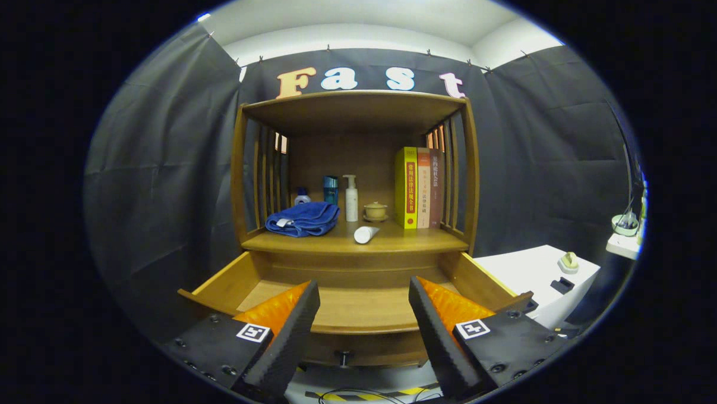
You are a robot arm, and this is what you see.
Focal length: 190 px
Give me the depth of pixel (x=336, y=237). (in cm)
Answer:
52.0 centimeters
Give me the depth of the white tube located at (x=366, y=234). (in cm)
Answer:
45.0 centimeters
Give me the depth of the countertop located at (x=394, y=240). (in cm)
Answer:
48.5 centimeters
